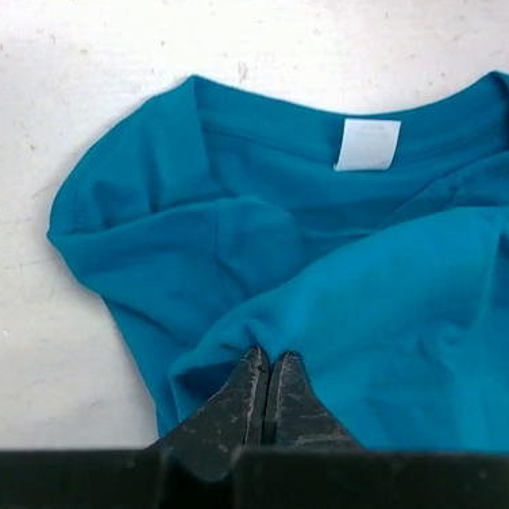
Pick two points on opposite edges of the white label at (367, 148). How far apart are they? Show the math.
True size ~ 2.1 cm
Edge pixels: (366, 169), (369, 119)
Size in pixels = sqrt((369 - 366)**2 + (169 - 119)**2) = 50 px
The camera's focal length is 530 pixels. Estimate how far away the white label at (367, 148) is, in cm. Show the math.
Distance = focal length * true size / size in pixels = 530 * 2.1 / 50 = 22.3 cm
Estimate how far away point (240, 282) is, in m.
0.204
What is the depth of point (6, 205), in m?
0.192
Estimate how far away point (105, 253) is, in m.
0.191
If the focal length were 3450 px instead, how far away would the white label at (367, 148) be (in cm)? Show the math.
Distance = focal length * true size / size in pixels = 3450 * 2.1 / 50 = 144.9 cm
